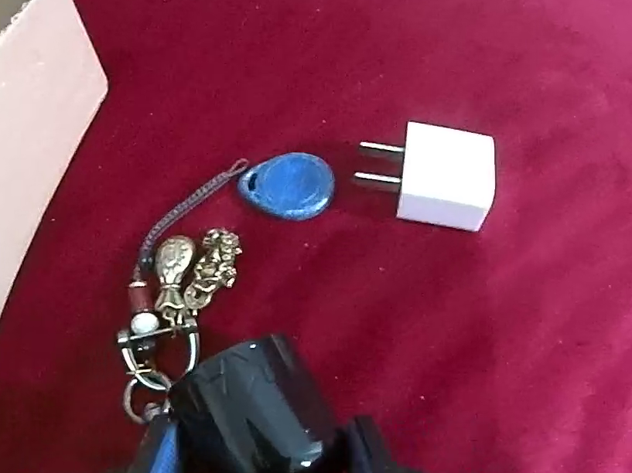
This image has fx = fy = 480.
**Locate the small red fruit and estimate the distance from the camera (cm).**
No small red fruit in this image.

**Locate the blue teardrop plastic tag and estimate the distance from the camera (cm).**
(289, 186), 16 cm

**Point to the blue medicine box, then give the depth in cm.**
Blue medicine box not found.

**Where in the image can you see a small white cube plug adapter?**
(446, 186)

